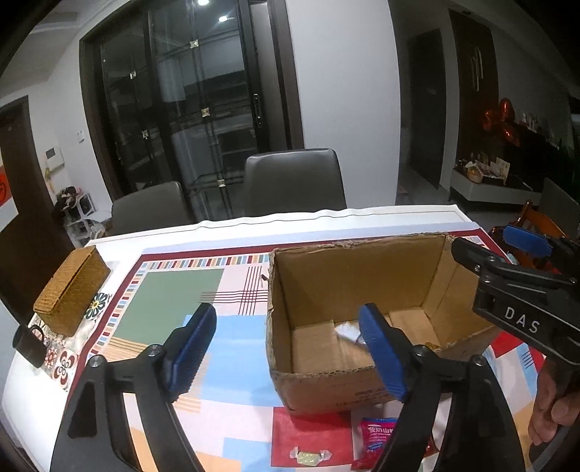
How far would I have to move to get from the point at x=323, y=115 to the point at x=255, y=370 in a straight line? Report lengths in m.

Close to 1.210m.

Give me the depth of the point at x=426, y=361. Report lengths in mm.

The depth is 64mm.

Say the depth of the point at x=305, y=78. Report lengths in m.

It's about 0.933m away.

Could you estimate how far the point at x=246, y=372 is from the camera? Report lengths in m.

0.273m.

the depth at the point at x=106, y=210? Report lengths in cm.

It's roughly 144.7cm from the lens.

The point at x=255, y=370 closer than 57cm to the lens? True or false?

true

